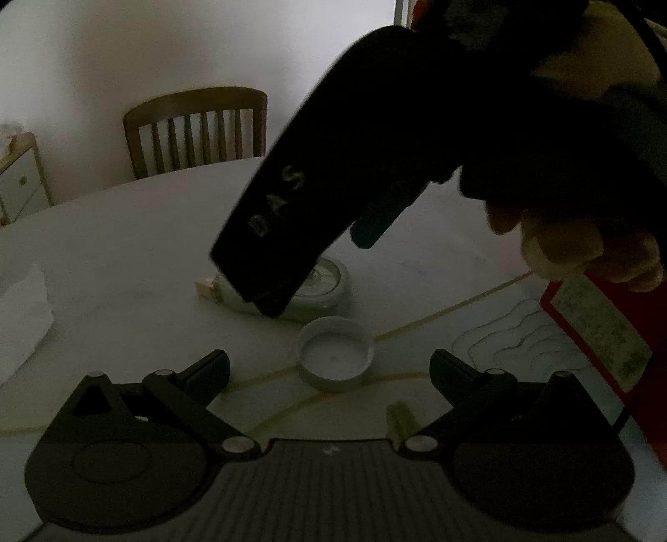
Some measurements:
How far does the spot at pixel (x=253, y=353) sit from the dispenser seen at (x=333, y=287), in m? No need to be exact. Approx. 0.06 meters
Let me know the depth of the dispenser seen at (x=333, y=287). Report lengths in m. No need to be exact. Approx. 0.18 meters
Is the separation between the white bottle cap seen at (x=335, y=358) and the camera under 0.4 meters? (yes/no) Yes
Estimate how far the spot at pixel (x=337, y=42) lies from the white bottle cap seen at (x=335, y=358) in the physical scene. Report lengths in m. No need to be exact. Approx. 1.11 meters
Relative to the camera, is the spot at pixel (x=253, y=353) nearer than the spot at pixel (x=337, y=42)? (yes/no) Yes
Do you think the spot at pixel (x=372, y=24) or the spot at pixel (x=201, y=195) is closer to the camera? The spot at pixel (x=201, y=195)
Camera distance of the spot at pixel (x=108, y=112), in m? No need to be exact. Approx. 0.67 meters
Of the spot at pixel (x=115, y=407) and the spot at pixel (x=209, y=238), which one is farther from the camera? The spot at pixel (x=209, y=238)
